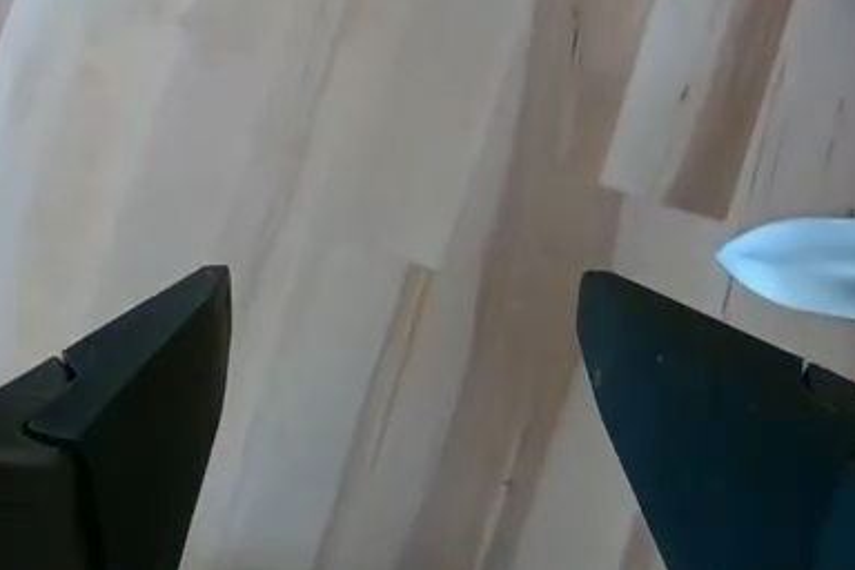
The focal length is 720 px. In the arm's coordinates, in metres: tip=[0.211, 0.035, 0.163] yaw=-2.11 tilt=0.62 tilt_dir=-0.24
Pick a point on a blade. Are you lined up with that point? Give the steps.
Blade: at (811, 261)
Spot straight below the gripper: (460, 340)
Offset right in the image ≈ 0.118 m
Offset up in the image ≈ 0.024 m
Image right, in the arm's axes = (cos(yaw), sin(yaw)) = (cos(-2.11), sin(-2.11)) = (-0.513, -0.858)
Image up, in the arm's axes = (-sin(yaw), cos(yaw)) = (0.858, -0.513)
Move = offset right × image right + offset up × image up = 0.118 × (-0.513, -0.858) + 0.024 × (0.858, -0.513) = (-0.040, -0.114) m
Goal = tip + move = (0.211, 0.035) + (-0.040, -0.114) = (0.171, -0.079) m
Length of the move = √((-0.040)² + (-0.114)²) = 0.121 m
Lined up (within 0.02 m)? 0.121 ≥ 0.02, so no
